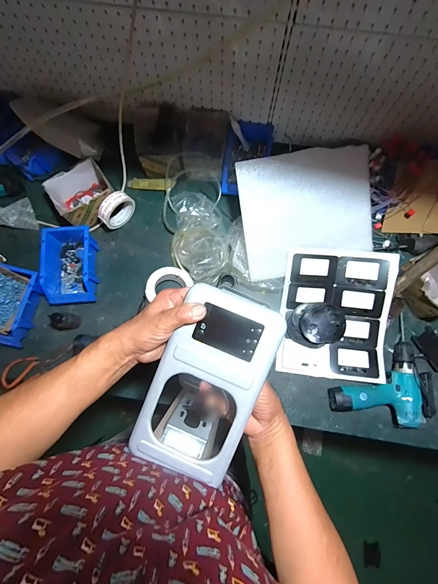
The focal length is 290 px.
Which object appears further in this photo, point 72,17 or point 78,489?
point 72,17

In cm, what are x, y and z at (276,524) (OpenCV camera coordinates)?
(7.4, 29.9, 37.5)

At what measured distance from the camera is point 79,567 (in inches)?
7.91

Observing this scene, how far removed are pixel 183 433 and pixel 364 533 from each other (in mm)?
1347

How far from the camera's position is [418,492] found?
4.310ft

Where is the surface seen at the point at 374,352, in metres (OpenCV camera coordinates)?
(0.375, 0.147, 0.705)

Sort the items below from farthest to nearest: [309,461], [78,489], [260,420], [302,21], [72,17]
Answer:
[309,461] > [72,17] > [302,21] > [260,420] > [78,489]

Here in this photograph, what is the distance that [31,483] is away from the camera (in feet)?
0.964

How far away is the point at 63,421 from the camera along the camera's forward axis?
1.184 ft

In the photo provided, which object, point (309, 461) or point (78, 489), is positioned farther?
point (309, 461)

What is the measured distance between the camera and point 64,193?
766 millimetres

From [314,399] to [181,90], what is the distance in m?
0.816

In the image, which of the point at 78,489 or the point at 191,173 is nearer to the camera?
the point at 78,489

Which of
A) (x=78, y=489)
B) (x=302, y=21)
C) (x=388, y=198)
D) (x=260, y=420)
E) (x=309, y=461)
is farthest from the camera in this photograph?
(x=309, y=461)

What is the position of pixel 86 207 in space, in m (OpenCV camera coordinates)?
(-0.329, -0.210, 0.726)

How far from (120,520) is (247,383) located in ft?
0.625

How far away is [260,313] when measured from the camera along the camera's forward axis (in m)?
0.378

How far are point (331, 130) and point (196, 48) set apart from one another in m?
0.381

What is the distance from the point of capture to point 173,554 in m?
0.235

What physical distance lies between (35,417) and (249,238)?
538mm

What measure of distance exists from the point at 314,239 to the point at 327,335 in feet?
0.768

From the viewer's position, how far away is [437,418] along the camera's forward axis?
69.4 cm

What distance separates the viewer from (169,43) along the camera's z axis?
0.605 meters
